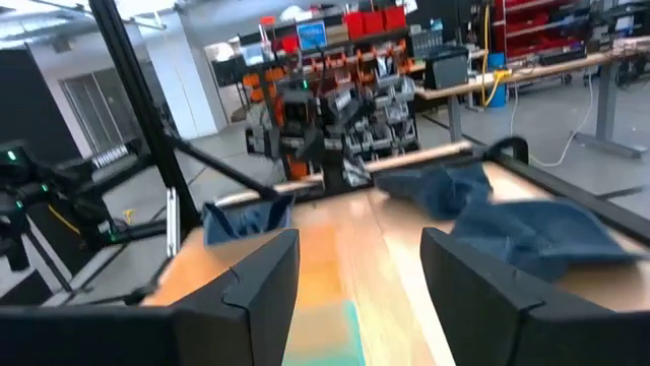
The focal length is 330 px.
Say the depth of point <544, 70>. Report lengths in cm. Looks like 234.7 centimeters.
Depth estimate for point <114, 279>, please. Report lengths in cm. The depth is 259.7 centimeters.
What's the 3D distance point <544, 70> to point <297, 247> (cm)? They're about 288.9 centimeters apart.
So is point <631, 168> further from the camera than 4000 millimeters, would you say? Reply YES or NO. NO
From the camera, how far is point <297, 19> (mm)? Its depth is about 2355 millimeters.
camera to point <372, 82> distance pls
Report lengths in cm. Its depth is about 242.0 centimeters.
